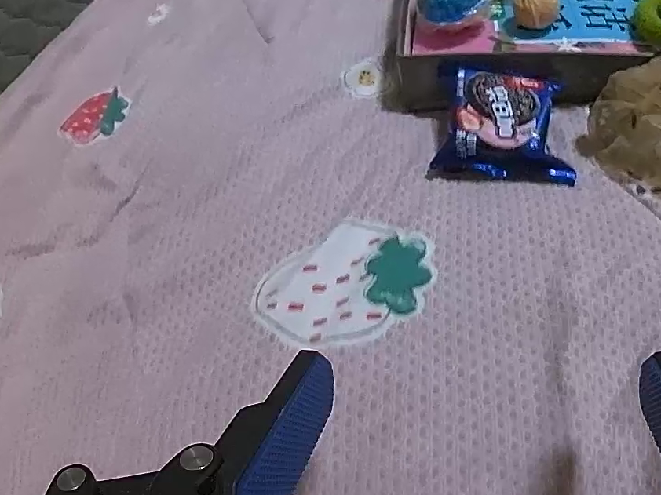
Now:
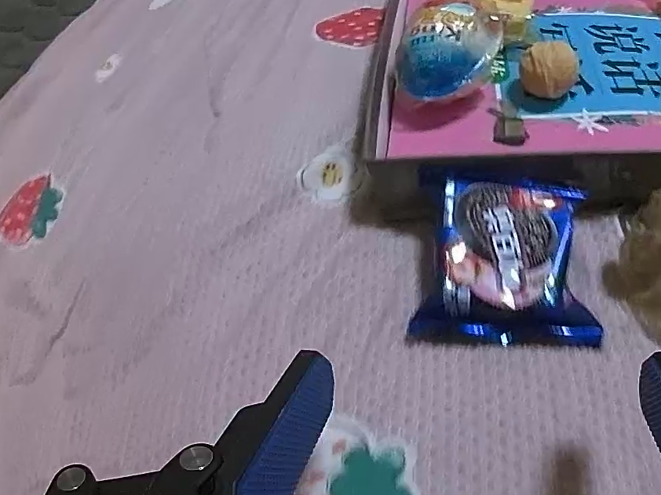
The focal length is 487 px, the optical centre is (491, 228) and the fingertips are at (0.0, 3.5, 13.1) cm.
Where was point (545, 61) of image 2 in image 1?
out of view
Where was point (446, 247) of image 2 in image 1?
[458, 110]
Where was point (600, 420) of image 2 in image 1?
[574, 225]
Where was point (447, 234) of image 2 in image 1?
[459, 101]
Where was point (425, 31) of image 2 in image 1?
out of view
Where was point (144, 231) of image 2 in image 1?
[207, 121]
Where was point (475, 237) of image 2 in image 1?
[479, 104]
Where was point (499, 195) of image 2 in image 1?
[497, 79]
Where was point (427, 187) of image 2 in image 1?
[443, 78]
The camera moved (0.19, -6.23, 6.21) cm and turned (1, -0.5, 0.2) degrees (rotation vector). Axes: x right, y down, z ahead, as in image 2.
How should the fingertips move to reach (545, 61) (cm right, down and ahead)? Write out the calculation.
In image 1: out of view, so can't triangulate
Depth by eye ≈ 24.3 cm
Right of the camera ≈ 2.8 cm
Down from the camera ≈ -8.7 cm
From the fingertips = (right, down, depth) - fingertips = (2.8, -8.7, 24.3) - (0.0, 3.5, 13.1) = (2.8, -12.2, 11.2) cm
Between the fingers? no
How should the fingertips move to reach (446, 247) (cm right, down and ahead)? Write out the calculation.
In image 1: (458, 110)
Lens distortion: small
With the camera's turn undone = (458, 110) rotated by (-1, 0.5, -0.2) degrees = (462, 119)
Shift in y = 119 - 247 = -128 px
Pixels from centre = 119 - 228 = -109 px
Depth = (focal length · move down - pixels from centre · move ahead) / shift = (487 · (-6.23) - (-109) · 6.21) / (-128) = (-3034.01 - (-676.89)) / (-128) = -2357.12 / (-128) = 18.4 cm
Right of the camera = (x - centre x) · depth / focal length = (446 - 491) · 18.4 / 487 = -1.7 cm
Down from the camera = (y - centre y) · depth / focal length = (247 - 228) · 18.4 / 487 = 0.7 cm
From the fingertips = (right, down, depth) - fingertips = (-1.7, 0.7, 18.4) - (0.0, 3.5, 13.1) = (-1.7, -2.8, 5.3) cm
Between the fingers? no
